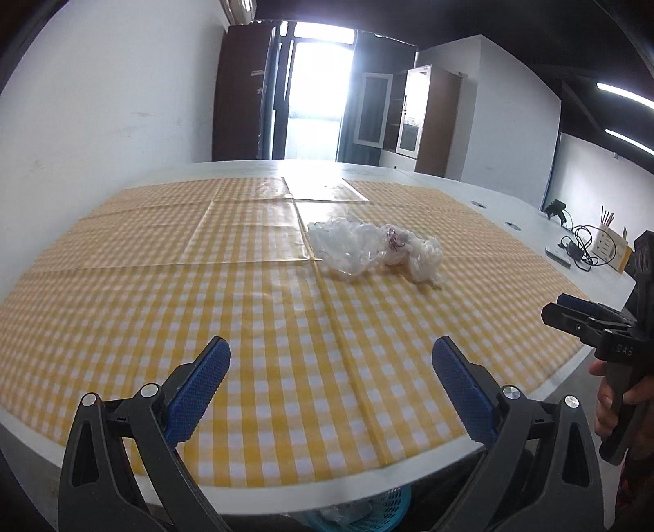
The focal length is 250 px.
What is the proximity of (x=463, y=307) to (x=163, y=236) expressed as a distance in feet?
1.53

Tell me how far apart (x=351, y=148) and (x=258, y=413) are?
11.398 ft

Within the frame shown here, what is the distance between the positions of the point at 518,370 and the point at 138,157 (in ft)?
4.20

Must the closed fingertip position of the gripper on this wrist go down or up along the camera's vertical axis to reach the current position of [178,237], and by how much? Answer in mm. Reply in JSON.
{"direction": "up", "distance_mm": 91}

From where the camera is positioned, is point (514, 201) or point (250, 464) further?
point (514, 201)

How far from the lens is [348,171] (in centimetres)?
93.8

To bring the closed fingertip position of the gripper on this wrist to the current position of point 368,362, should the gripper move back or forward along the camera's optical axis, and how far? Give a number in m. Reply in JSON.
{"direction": "forward", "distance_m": 0.076}

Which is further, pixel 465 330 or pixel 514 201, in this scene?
pixel 514 201

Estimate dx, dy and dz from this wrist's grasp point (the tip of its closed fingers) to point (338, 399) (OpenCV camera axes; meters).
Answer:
(0.007, 0.062, 0.043)

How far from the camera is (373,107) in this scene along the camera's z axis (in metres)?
2.73

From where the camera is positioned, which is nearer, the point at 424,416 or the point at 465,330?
the point at 424,416

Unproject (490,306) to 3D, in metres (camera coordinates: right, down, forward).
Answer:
(0.221, 0.048, 0.294)

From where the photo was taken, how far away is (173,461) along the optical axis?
3.9 centimetres

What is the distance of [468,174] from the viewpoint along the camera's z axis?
216.1 cm

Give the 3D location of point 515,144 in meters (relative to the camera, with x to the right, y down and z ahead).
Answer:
(2.115, -1.451, 2.014)

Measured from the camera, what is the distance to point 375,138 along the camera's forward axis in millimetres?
2956

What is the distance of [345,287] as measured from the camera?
0.964 ft

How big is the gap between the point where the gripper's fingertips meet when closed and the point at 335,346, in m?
0.09

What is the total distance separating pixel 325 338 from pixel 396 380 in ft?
0.24

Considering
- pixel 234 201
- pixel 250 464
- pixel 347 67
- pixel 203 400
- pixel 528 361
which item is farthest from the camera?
pixel 347 67

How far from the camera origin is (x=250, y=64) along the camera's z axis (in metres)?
1.59

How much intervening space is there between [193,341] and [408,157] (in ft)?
8.94

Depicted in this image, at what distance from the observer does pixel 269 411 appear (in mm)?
158

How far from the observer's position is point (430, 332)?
0.24 metres

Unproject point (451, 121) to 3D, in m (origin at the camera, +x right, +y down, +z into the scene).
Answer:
(1.267, -1.569, 2.070)

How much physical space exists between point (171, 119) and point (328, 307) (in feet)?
4.68

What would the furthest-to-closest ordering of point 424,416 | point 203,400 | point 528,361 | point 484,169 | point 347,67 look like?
1. point 347,67
2. point 484,169
3. point 528,361
4. point 424,416
5. point 203,400
